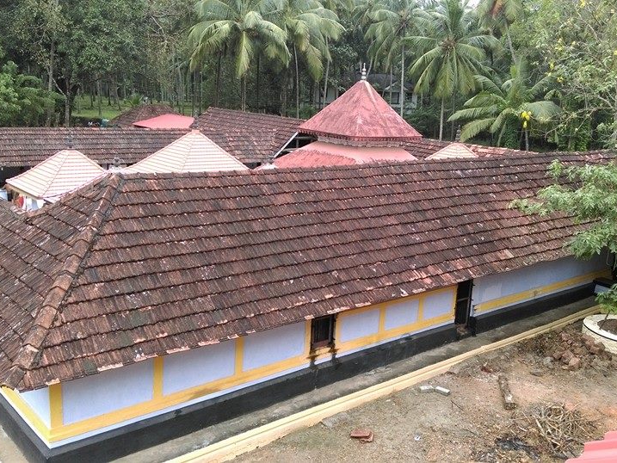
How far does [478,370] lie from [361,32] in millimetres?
39919

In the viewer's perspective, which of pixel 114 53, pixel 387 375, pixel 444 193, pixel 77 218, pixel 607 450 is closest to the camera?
pixel 607 450

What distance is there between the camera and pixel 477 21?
3535cm

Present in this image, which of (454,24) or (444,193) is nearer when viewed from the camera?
(444,193)

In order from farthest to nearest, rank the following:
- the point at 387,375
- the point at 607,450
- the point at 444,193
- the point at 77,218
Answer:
the point at 444,193 > the point at 387,375 > the point at 77,218 > the point at 607,450

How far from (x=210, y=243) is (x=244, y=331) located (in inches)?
59.1

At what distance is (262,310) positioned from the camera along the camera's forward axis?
8085 millimetres

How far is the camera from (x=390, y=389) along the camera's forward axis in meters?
9.57

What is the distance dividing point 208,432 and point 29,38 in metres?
26.4

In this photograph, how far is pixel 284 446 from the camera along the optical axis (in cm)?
813

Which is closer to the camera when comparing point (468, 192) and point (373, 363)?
point (373, 363)

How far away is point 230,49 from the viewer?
33.5 metres

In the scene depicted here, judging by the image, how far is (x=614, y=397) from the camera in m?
9.57

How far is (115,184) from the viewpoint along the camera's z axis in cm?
849

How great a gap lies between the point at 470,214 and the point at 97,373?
7.39 m

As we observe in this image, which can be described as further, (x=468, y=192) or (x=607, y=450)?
(x=468, y=192)

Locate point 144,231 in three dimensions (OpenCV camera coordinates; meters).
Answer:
(-2.19, 0.01, 8.21)

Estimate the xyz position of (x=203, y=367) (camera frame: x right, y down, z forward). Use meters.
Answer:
(-1.40, 1.82, 8.12)

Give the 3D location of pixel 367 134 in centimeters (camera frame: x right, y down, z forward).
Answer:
(164, -271, 1677)

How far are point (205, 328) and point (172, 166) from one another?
9269mm

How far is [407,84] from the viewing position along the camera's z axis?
50167 millimetres

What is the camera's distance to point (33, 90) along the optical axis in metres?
28.0

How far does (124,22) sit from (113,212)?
2558 cm
